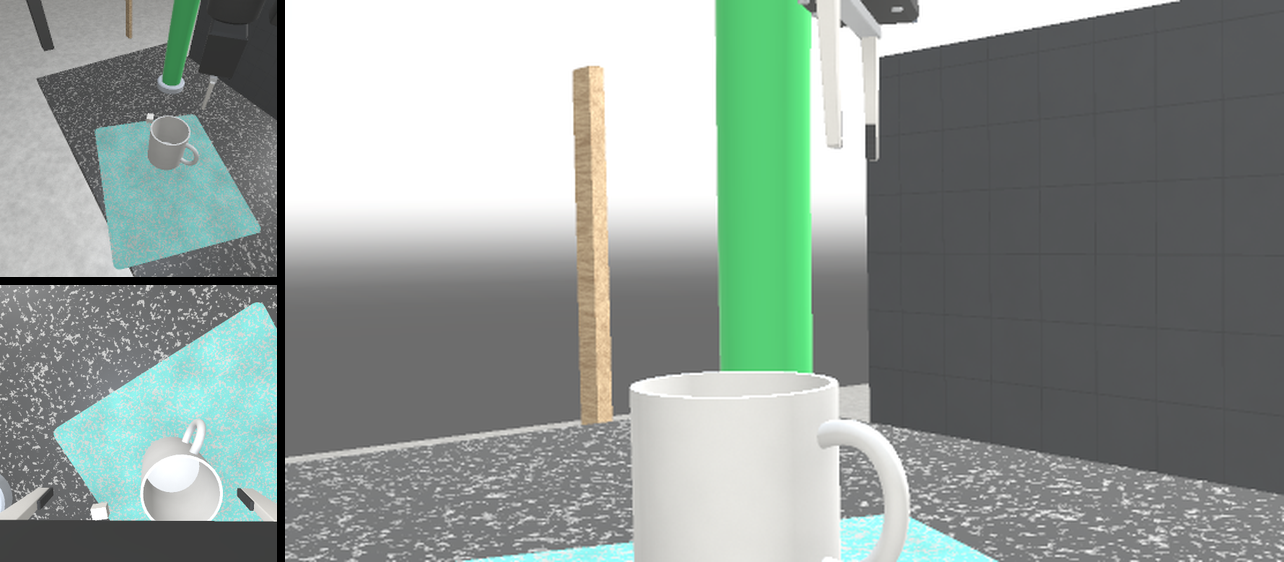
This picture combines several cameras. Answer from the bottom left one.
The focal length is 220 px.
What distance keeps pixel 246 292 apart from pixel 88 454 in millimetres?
309

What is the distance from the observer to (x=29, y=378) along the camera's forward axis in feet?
1.040

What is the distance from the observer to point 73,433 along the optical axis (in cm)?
32.4

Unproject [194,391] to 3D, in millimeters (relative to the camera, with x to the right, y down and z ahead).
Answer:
(78, -45, 309)

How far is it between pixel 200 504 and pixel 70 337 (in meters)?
0.277

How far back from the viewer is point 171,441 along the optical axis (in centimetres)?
28.6

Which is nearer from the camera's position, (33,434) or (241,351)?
(241,351)

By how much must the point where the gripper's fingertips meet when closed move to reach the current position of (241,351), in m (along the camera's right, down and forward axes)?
(0.136, -0.138, 0.169)

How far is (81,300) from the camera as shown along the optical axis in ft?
0.985

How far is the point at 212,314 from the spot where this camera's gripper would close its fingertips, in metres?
0.267

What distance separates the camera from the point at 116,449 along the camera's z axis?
0.324 meters

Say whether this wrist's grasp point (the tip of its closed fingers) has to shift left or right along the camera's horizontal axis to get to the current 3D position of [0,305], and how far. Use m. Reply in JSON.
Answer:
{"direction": "left", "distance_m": 0.194}

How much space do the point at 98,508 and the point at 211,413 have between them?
212 mm

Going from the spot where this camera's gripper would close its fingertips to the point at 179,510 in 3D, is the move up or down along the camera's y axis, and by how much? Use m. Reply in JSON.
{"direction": "down", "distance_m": 0.068}

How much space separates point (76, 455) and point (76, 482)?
0.138 feet

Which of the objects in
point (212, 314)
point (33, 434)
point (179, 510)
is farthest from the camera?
point (33, 434)

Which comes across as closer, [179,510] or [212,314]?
[179,510]

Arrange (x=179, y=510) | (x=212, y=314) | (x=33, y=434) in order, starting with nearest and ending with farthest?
(x=179, y=510) → (x=212, y=314) → (x=33, y=434)

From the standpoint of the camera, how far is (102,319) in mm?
302

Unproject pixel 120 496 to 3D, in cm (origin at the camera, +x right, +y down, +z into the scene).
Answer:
(-2.7, 11.1, 33.4)

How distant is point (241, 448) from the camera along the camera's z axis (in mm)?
317

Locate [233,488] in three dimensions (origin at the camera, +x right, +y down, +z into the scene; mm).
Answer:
(140, 97, 325)

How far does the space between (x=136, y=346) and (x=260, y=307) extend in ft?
0.562

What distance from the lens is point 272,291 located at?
289mm

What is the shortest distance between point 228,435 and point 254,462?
5.7 centimetres

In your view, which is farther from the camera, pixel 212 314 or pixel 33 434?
pixel 33 434

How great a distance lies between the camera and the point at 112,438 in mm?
322
